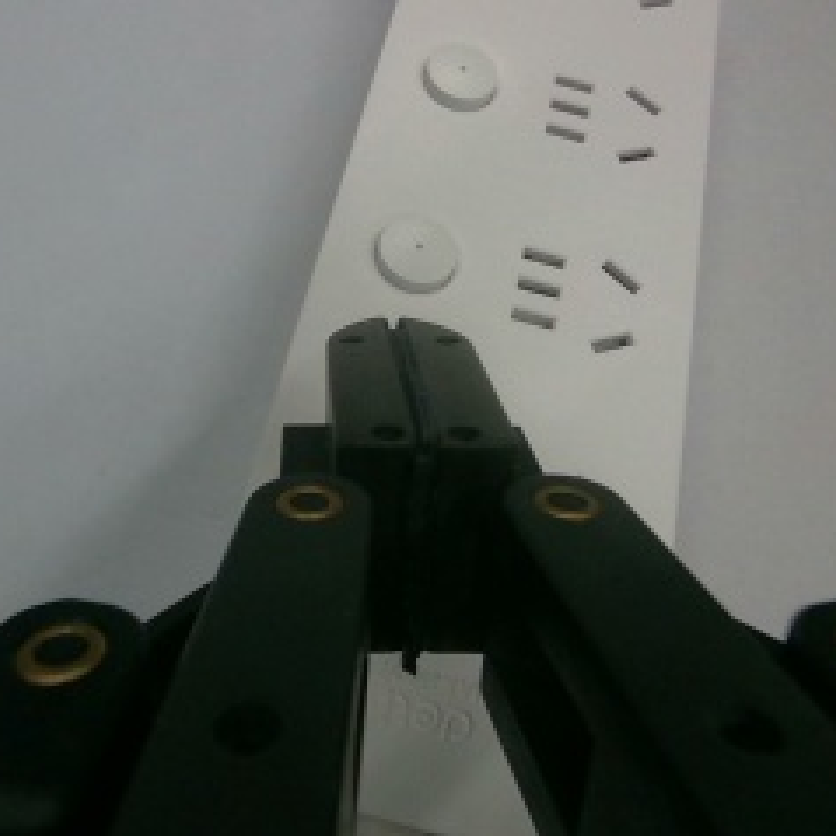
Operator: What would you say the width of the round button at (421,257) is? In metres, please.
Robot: 0.015 m
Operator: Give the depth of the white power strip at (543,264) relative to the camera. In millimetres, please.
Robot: 141 mm
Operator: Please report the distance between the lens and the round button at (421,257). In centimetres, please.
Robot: 13.8 cm
